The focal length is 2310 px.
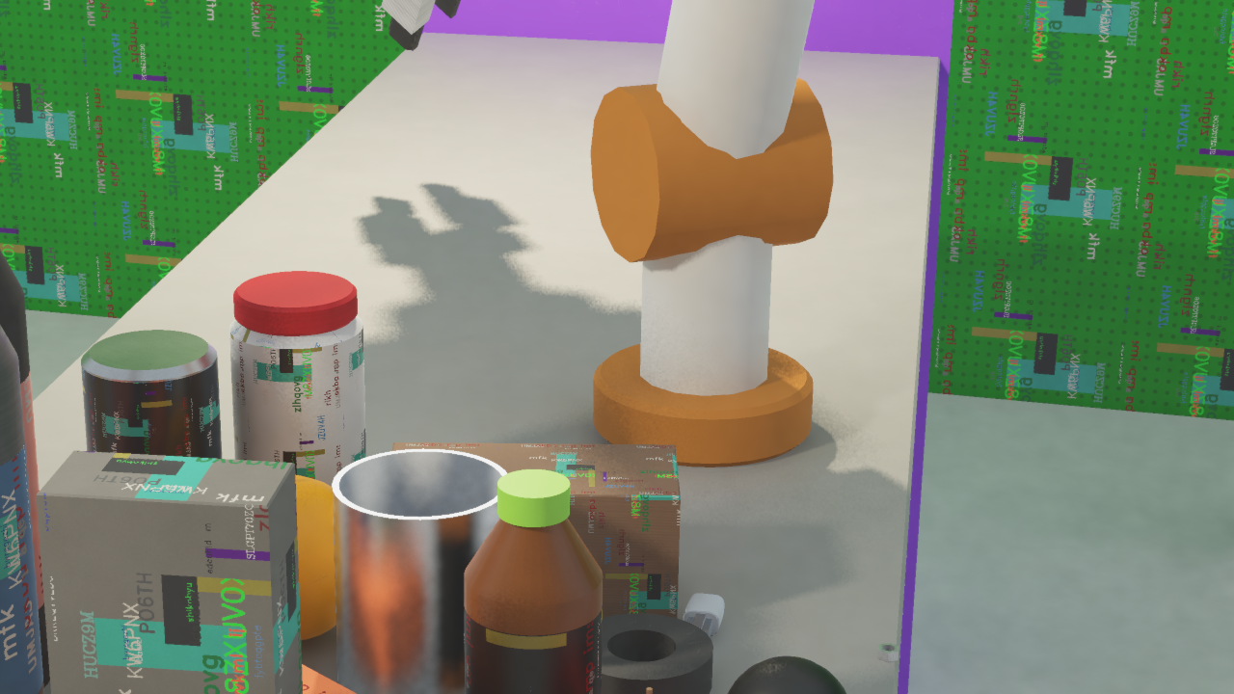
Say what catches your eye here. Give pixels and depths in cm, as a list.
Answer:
- nut [888,652]: 110.2 cm

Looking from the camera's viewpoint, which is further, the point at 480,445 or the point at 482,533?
the point at 480,445

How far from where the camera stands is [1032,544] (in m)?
3.087

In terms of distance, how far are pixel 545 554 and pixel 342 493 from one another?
0.138 m

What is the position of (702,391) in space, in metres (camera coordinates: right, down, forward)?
(0.049, 0.026, 1.332)

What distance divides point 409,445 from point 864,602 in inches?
9.52

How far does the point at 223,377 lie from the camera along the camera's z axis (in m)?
1.446

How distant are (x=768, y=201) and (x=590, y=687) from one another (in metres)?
0.404

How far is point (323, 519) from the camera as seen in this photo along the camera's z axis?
1084 mm

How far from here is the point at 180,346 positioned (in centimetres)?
114.4

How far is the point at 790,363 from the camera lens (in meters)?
1.385

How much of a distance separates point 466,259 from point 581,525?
0.594m

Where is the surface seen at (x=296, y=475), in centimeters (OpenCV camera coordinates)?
(-15.4, 6.2, 111.3)

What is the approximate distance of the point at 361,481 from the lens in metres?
1.061

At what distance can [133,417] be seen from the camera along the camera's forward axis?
1.116 metres

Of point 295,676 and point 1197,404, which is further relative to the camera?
point 1197,404

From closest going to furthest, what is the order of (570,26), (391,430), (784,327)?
(391,430) < (784,327) < (570,26)

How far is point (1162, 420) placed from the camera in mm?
3514
